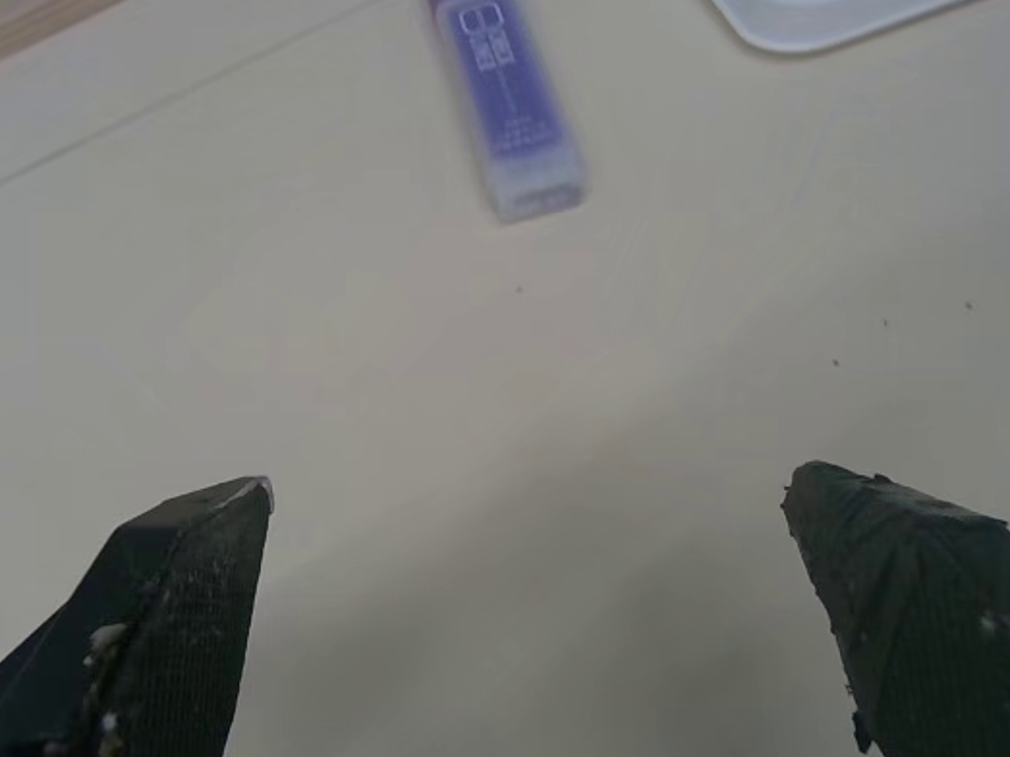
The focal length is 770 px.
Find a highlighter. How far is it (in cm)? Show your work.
Location: (505, 93)
Endpoints: (465, 96), (542, 72)
Apparent span = sqrt((542 - 465)^2 + (96 - 72)^2) = 81 px
True span ≈ 2.2 cm
Distance from the camera = focal length * true span / apparent span = 770 * 2.2 / 81 = 20.9 cm
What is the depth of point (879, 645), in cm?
8.1
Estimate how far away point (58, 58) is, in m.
0.283
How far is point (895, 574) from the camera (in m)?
0.078
